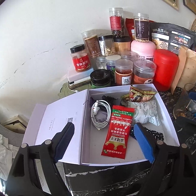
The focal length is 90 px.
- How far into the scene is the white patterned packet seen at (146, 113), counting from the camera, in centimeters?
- approx. 22.0 cm
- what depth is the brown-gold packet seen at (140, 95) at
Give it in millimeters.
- approx. 254 mm
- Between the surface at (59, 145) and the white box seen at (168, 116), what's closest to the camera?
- the surface at (59, 145)
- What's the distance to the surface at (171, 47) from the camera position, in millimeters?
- approx. 244 mm
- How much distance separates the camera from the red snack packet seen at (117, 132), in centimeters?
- approx. 21.5 cm
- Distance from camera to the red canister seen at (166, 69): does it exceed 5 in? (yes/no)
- yes
